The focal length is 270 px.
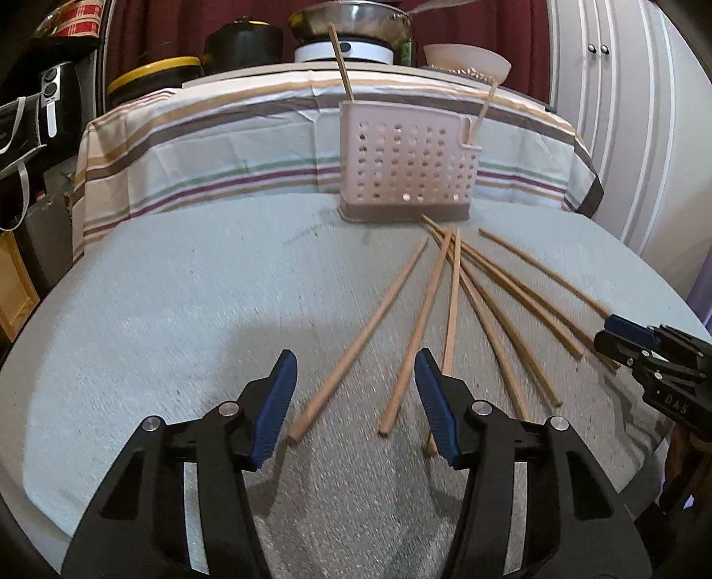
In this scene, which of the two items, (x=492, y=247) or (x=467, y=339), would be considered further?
(x=492, y=247)

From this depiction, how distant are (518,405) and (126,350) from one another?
0.894 feet

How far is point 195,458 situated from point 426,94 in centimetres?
57.6

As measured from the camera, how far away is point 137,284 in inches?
8.47

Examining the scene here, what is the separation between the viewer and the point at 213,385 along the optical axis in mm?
141

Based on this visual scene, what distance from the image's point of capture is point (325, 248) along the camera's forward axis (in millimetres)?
275

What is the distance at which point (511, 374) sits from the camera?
0.483 ft

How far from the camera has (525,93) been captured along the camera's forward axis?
0.697m

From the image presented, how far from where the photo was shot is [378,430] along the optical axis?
12.8cm

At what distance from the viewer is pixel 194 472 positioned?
97 millimetres

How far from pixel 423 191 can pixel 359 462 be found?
30.6cm

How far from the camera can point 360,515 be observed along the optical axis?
91 millimetres

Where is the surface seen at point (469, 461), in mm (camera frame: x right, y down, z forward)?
(32, 49, 61)

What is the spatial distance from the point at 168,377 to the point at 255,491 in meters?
0.094

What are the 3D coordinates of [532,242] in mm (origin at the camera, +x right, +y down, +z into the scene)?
(242, -62, 318)

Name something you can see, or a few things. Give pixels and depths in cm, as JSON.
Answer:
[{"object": "perforated pink plastic caddy", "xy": [407, 162], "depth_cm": 29.8}, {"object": "grey table", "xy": [177, 290], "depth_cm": 21.2}]

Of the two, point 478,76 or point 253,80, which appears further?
point 478,76

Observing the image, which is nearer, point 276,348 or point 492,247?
point 276,348
